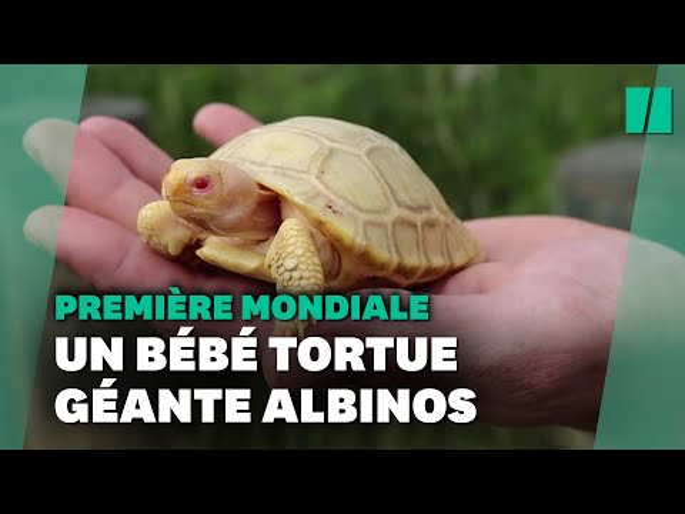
(1) How far should the jaws open to grab the albino tortoise?
Solution: 0.046 m.
